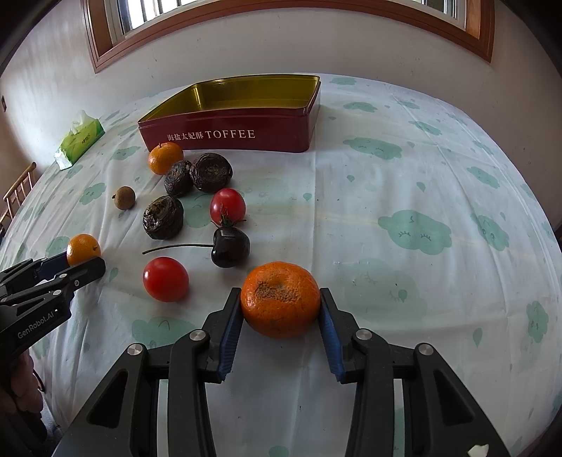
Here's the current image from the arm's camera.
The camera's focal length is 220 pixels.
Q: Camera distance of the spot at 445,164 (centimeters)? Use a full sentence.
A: The spot at 445,164 lies at roughly 20.5 cm from the camera.
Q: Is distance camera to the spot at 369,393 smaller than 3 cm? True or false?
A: False.
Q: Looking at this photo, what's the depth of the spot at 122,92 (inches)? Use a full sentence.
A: In camera coordinates, the spot at 122,92 has a depth of 22.9 in.
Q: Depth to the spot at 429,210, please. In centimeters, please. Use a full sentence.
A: In camera coordinates, the spot at 429,210 has a depth of 16.3 cm.
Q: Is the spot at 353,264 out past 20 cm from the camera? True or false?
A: False.
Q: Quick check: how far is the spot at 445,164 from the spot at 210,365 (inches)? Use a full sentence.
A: The distance from the spot at 445,164 to the spot at 210,365 is 12.2 in.
